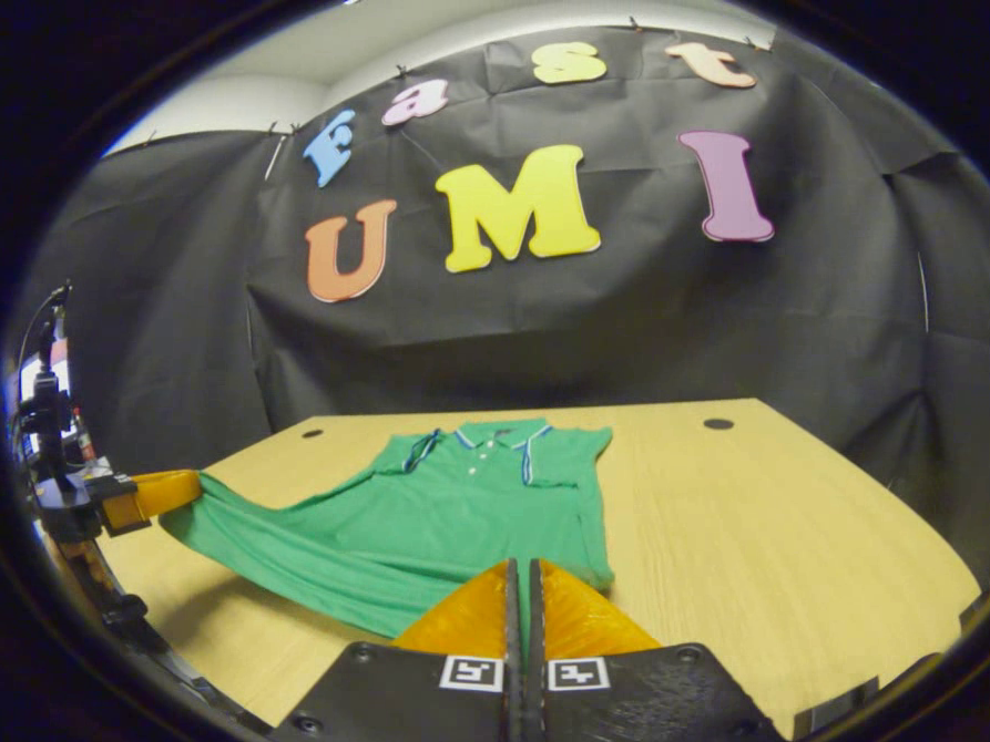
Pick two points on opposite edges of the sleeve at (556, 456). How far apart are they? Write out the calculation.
True span ≈ 10.6 cm
Endpoints: (524, 456), (598, 456)
Apparent span = 598 − 524 = 74 px
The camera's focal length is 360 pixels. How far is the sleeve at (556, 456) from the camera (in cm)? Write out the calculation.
Distance from the camera = focal length × true span ÷ apparent span = 360 × 10.6 ÷ 74 = 51.6 cm
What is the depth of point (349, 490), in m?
0.445
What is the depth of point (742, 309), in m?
0.600
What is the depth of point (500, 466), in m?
0.494
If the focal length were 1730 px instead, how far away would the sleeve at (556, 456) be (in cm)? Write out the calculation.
Distance from the camera = focal length × true span ÷ apparent span = 1730 × 10.6 ÷ 74 = 247.8 cm
